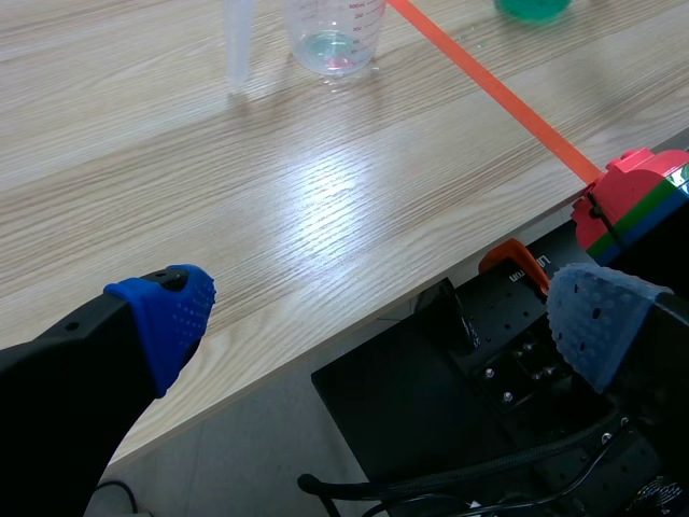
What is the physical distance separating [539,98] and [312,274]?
0.254 m

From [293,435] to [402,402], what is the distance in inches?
20.21

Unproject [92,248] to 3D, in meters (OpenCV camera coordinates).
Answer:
(-0.163, -0.012, 0.268)

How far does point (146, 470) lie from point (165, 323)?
93.6 cm

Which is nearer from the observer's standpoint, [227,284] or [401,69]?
[227,284]

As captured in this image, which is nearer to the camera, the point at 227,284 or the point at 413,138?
the point at 227,284

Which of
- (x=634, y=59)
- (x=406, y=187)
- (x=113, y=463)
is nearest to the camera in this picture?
(x=113, y=463)

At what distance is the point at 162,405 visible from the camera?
22.6 cm

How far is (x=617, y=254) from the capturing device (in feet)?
1.000

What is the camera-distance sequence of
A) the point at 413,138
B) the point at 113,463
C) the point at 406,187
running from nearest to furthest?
the point at 113,463
the point at 406,187
the point at 413,138

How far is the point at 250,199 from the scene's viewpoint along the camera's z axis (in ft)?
0.960

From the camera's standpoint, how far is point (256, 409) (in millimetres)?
916

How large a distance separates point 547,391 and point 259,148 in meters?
0.383

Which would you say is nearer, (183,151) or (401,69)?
(183,151)

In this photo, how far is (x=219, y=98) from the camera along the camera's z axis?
337 millimetres

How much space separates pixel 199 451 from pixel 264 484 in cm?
15.0

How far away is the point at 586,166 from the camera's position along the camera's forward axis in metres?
0.325

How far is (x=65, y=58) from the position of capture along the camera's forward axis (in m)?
0.349

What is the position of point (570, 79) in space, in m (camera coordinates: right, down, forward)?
(0.197, -0.167, 0.372)

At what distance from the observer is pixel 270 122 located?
0.327 meters

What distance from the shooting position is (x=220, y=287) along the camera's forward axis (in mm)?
261

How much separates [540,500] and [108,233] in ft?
1.406

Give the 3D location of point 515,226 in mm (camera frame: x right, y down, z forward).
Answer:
(117, -28, 295)
